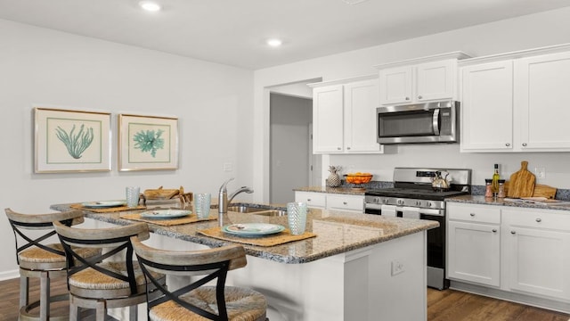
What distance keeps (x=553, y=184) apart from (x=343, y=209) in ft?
6.64

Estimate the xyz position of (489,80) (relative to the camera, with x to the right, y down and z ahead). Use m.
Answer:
(1.87, -0.73, 3.90)

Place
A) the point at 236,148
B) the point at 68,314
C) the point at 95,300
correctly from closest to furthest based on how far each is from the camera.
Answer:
the point at 95,300, the point at 68,314, the point at 236,148

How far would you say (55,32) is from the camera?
178 inches

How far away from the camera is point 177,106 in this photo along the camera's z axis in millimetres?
5605

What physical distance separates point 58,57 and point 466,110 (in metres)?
4.22

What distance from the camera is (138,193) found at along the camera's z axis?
10.1 feet

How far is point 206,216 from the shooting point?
96.6 inches

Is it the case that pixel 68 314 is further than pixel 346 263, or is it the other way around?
pixel 68 314

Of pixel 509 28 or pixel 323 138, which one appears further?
pixel 323 138

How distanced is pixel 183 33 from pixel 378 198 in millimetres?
2730

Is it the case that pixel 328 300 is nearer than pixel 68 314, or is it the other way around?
pixel 328 300

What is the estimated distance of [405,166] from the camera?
4895 millimetres

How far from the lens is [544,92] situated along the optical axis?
11.8 feet

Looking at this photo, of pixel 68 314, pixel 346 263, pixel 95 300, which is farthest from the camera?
pixel 68 314

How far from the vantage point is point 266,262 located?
207cm

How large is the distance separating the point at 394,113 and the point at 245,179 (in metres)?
2.72

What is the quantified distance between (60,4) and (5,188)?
6.17 feet

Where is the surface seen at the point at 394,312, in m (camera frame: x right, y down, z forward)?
(0.55, 0.77, 2.17)

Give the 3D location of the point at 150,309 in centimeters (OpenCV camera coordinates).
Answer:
(-55, 61, 174)

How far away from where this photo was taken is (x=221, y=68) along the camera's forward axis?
6117 millimetres

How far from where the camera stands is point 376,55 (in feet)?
16.8

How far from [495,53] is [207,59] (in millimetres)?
3540
